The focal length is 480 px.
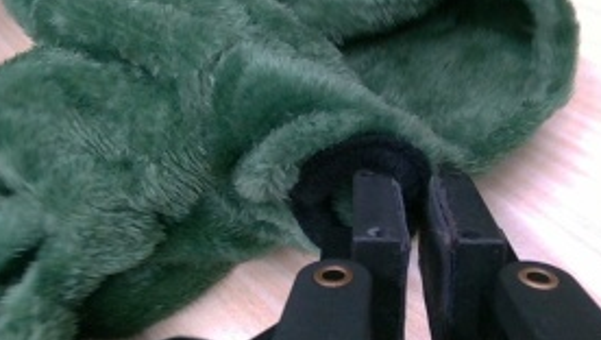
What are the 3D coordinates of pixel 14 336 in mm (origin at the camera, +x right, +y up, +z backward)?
(-64, -38, -116)

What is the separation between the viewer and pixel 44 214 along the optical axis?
0.130 metres

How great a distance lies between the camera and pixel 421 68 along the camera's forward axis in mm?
166

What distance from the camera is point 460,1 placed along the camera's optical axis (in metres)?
0.160

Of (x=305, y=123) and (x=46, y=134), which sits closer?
(x=305, y=123)

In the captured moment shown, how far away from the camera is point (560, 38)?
135 mm

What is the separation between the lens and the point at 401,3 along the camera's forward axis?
164 millimetres

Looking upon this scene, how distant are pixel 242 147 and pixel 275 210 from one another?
1.7cm

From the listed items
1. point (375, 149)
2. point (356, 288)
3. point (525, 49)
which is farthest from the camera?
point (525, 49)

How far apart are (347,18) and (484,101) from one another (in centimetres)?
5.8

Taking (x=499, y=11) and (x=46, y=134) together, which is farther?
(x=499, y=11)

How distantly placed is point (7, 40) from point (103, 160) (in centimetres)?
17.7

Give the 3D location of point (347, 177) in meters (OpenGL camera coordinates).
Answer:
(0.010, -0.002, -0.102)

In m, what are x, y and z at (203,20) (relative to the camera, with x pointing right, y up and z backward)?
(-0.026, 0.041, -0.135)

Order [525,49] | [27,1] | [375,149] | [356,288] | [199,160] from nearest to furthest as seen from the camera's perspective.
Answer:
1. [356,288]
2. [375,149]
3. [199,160]
4. [525,49]
5. [27,1]

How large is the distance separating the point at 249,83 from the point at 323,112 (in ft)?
0.062

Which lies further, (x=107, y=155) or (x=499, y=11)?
(x=499, y=11)

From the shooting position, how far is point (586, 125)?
16.9cm

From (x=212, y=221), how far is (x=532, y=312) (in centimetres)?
9.7

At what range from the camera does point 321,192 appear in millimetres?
105

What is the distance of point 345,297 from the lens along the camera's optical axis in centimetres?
6.4

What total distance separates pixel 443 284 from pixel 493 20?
118mm

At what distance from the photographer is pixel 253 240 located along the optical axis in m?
0.147
